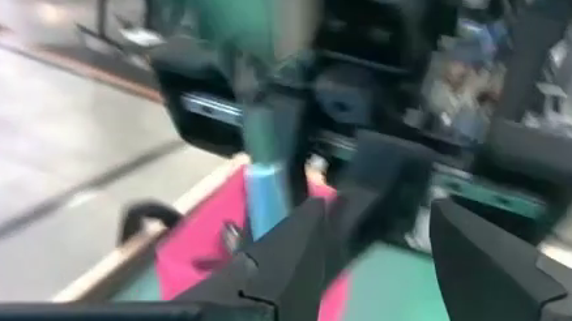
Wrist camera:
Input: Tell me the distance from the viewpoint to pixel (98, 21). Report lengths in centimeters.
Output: 432.9 cm
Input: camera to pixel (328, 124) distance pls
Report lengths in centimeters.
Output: 18.1 cm
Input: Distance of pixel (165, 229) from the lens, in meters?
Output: 0.550 m
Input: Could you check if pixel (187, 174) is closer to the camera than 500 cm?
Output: Yes
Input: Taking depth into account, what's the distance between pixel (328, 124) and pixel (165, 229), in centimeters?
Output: 41.6 cm
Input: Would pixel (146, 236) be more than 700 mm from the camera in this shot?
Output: No
